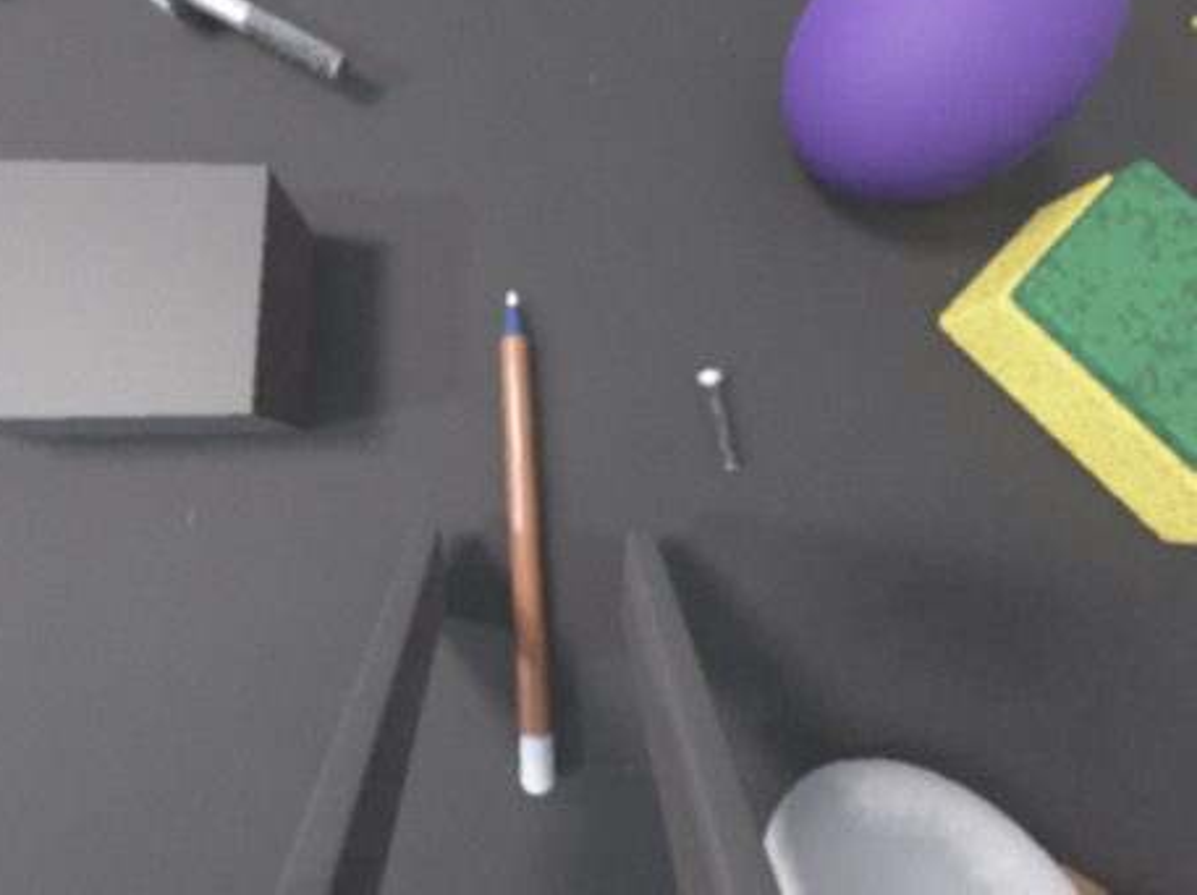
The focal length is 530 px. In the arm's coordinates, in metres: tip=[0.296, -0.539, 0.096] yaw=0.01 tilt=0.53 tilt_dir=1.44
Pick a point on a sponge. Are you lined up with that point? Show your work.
Sponge: at (1104, 336)
Going straight down, the gripper lands at: (532, 569)
Offset right in the image ~ 0.137 m
Offset up in the image ~ 0.059 m
Image right, in the arm's axes = (cos(yaw), sin(yaw)) = (cos(0.01), sin(0.01)) = (1.000, 0.010)
Image up, in the arm's axes = (-sin(yaw), cos(yaw)) = (-0.010, 1.000)
Move = offset right * image right + offset up * image up = 0.137 * (1.000, 0.010) + 0.059 * (-0.010, 1.000) = (0.136, 0.060) m
New position = tip + move = (0.296, -0.539) + (0.136, 0.060) = (0.432, -0.479) m
Length of the move = sqrt(0.136**2 + 0.060**2) = 0.149 m
Lined up (within 0.02 m)? 0.149 >= 0.02, so no
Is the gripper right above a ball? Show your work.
Ball: at (954, 40)
Going straight down, the gripper lands at: (532, 569)
Offset right in the image ~ 0.079 m
Offset up in the image ~ 0.110 m
Image right, in the arm's axes = (cos(yaw), sin(yaw)) = (cos(0.01), sin(0.01)) = (1.000, 0.010)
Image up, in the arm's axes = (-sin(yaw), cos(yaw)) = (-0.010, 1.000)
Move = offset right * image right + offset up * image up = 0.079 * (1.000, 0.010) + 0.110 * (-0.010, 1.000) = (0.078, 0.111) m
New position = tip + move = (0.296, -0.539) + (0.078, 0.111) = (0.374, -0.428) m
Length of the move = sqrt(0.078**2 + 0.111**2) = 0.136 m
Lined up (within 0.02 m)? 0.136 >= 0.02, so no
